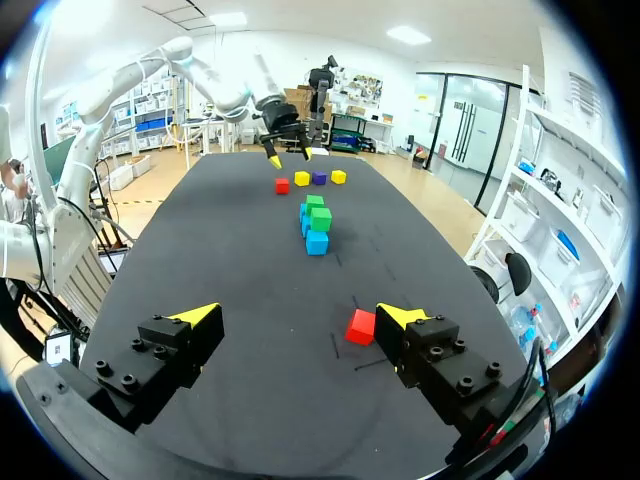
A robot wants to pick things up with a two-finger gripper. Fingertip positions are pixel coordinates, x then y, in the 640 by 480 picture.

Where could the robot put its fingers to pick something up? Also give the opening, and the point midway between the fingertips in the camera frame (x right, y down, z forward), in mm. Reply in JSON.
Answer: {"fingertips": [[301, 230], [335, 232]], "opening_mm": 56, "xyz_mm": [21, -2, 352]}

